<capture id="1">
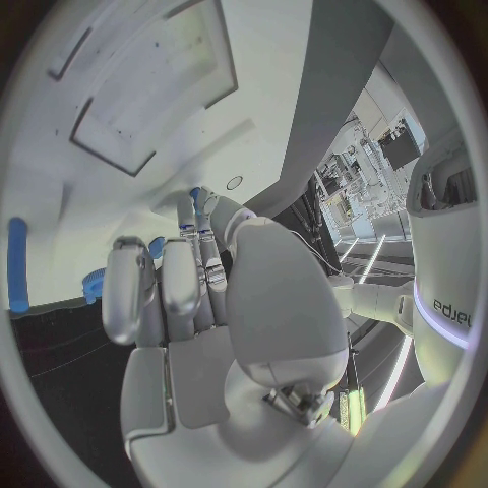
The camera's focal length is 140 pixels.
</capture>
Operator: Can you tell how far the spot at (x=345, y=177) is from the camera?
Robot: Approx. 2525 millimetres.
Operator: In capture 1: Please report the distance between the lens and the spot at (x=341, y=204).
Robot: Approx. 2543 millimetres.
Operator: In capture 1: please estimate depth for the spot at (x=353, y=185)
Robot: Approx. 2385 millimetres.
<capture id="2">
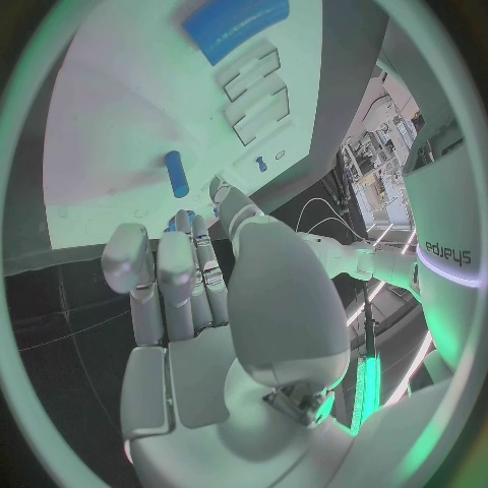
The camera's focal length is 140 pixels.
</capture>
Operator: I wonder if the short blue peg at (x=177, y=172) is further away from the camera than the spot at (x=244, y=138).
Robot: Nope.
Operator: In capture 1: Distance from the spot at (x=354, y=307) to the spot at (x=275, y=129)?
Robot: Approx. 470 millimetres.
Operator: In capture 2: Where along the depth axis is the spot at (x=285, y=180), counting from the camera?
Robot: Approx. 396 millimetres.
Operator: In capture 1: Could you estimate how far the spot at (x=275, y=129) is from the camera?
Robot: Approx. 121 millimetres.
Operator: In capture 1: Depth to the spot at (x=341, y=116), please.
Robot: Approx. 149 millimetres.
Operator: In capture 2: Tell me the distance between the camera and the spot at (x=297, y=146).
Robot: Approx. 246 millimetres.
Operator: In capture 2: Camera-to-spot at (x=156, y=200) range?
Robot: Approx. 190 millimetres.
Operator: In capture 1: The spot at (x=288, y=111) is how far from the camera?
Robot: Approx. 104 millimetres.
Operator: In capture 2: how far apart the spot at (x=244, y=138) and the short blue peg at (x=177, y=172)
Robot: Approx. 83 millimetres.
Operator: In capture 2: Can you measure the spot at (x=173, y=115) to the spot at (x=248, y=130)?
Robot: Approx. 82 millimetres.
